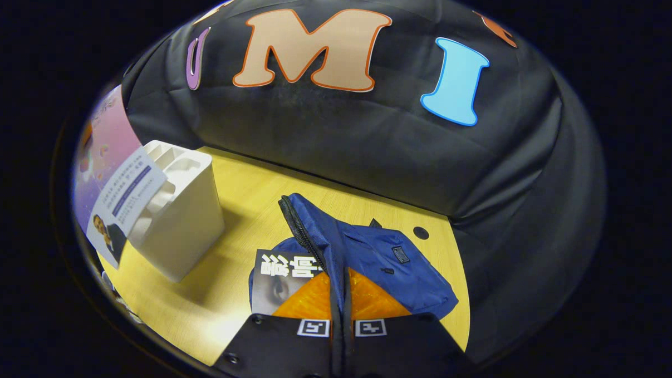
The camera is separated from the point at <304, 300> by 92mm.
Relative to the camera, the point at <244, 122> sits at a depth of 471mm.
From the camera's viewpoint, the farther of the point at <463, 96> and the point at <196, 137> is the point at <196, 137>.
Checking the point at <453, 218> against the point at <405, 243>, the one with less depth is the point at <405, 243>.
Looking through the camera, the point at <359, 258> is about 337mm away.
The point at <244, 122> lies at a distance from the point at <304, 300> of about 564mm.
